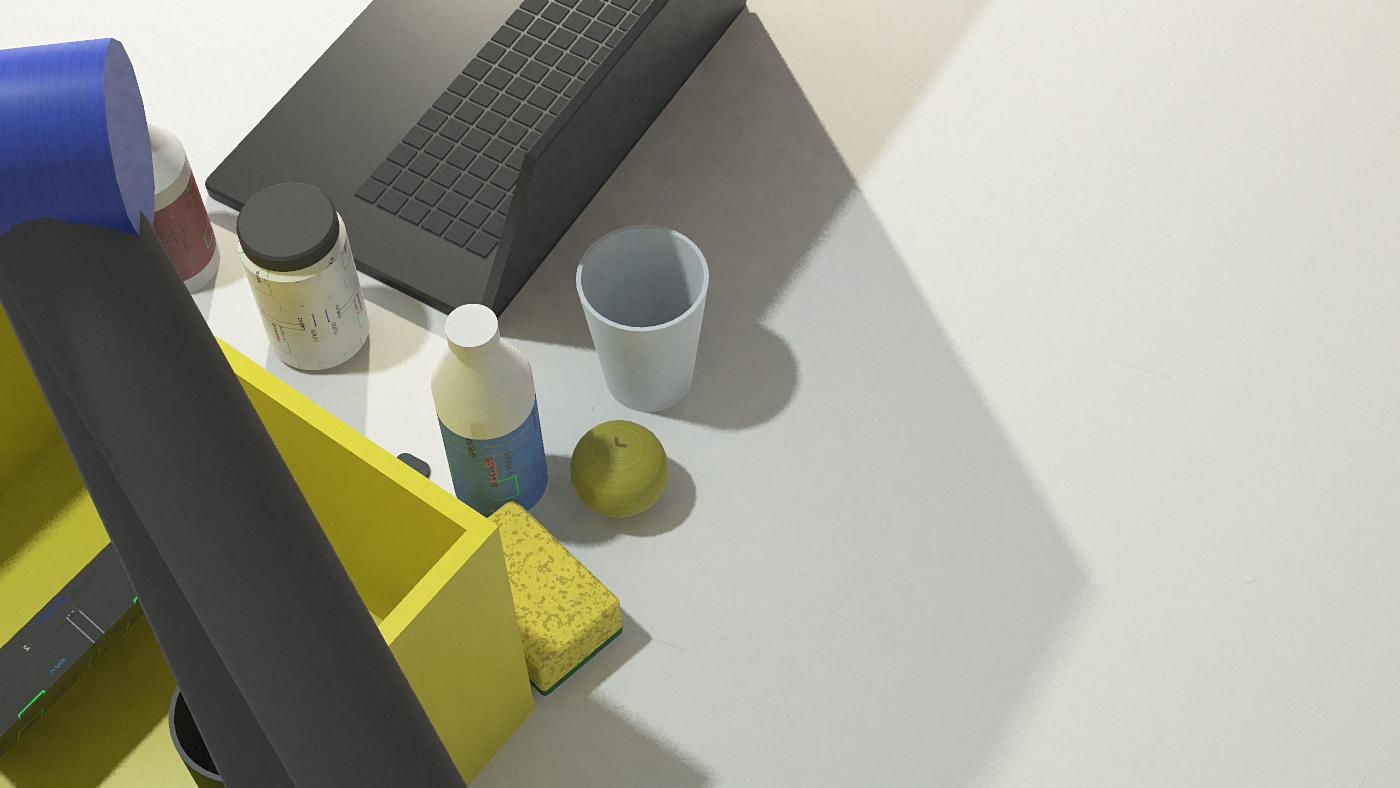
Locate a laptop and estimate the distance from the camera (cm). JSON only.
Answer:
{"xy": [463, 128], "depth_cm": 143.1}

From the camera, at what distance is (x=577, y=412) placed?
51.62 inches

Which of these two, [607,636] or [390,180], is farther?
[390,180]

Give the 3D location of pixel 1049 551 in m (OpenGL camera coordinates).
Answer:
(0.219, -0.099, -1.248)

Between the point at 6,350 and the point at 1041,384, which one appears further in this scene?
the point at 1041,384

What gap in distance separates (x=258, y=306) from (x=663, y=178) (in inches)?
12.04

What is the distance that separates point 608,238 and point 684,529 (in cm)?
19.0

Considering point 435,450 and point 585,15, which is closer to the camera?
point 435,450

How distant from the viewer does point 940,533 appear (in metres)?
1.257

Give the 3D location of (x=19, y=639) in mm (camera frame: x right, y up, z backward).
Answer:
(-382, -138, -1119)

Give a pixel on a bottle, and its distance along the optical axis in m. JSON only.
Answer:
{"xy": [489, 416], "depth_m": 1.154}

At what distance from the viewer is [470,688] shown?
109.3 centimetres

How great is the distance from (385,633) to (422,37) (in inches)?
24.98

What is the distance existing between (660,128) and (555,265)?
14.3 cm

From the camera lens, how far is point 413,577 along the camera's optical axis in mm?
1124

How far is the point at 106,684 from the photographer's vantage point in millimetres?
1205

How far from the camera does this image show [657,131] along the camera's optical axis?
1444 mm

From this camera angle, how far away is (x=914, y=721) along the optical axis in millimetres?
1186

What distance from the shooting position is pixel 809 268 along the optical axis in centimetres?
137.3
